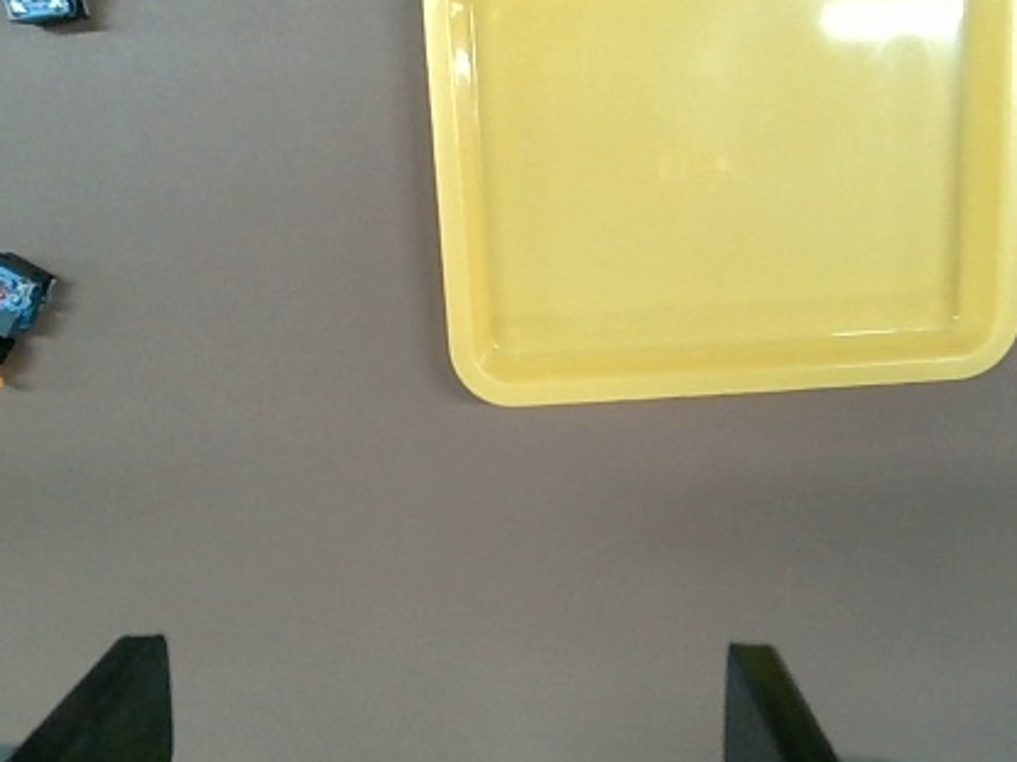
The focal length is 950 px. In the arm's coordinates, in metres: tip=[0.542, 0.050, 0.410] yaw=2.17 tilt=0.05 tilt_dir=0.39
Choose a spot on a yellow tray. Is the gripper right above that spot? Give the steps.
Yellow tray: at (733, 143)
Going straight down, the gripper lands at: (501, 304)
Error right in the picture: about 0.137 m
Error up in the picture: about 0.094 m
Picture right, in the arm's axes = (cos(yaw), sin(yaw)) = (cos(2.17), sin(2.17)) = (-0.564, 0.826)
Picture up, in the arm's axes = (-sin(yaw), cos(yaw)) = (-0.826, -0.564)
Move = error right * picture right + error up * picture up = 0.137 * (-0.564, 0.826) + 0.094 * (-0.826, -0.564) = (-0.155, 0.060) m
New position = tip + move = (0.542, 0.050) + (-0.155, 0.060) = (0.387, 0.110) m
Length of the move = sqrt((-0.155)^2 + 0.060^2) = 0.166 m
Lined up (within 0.02 m)? 0.166 >= 0.02, so no
